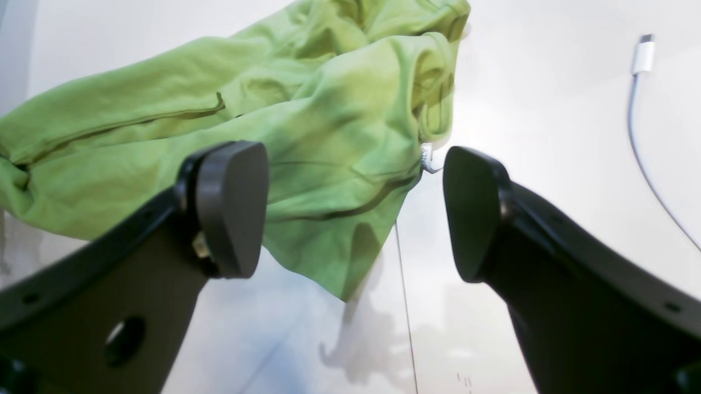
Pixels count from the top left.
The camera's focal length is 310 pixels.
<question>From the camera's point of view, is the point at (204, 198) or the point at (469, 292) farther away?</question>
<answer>The point at (469, 292)</answer>
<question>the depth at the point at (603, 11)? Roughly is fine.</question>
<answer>20 centimeters</answer>
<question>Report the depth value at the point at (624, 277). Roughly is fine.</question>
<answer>5 centimeters</answer>
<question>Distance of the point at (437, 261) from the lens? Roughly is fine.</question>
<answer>22 centimeters</answer>
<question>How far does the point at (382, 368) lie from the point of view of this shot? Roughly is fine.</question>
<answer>23 centimeters</answer>
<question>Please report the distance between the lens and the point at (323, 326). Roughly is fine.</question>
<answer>24 centimeters</answer>
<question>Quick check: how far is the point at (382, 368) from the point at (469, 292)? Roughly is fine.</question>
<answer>8 centimeters</answer>
